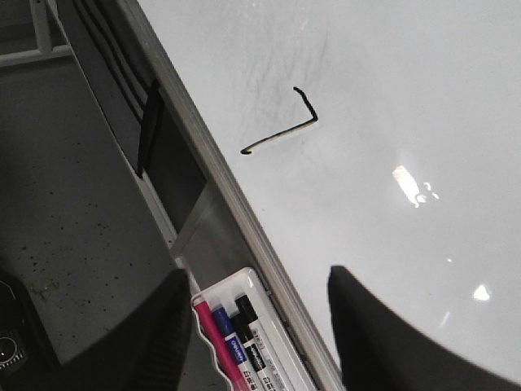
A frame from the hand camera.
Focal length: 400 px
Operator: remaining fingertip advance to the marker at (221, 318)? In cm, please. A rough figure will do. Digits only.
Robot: 27
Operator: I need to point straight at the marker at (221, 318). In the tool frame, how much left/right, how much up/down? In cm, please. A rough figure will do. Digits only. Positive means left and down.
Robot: (+4, +23)
